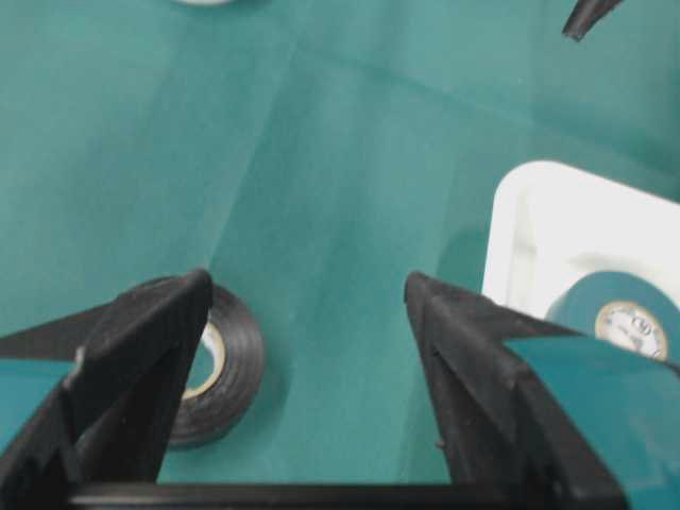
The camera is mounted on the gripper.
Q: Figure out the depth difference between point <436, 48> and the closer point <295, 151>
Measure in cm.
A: 5.6
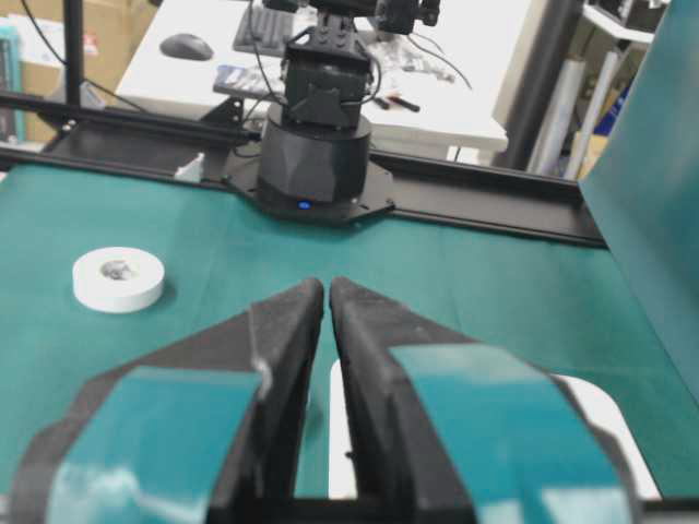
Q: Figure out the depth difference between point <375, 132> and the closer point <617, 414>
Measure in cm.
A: 55.9
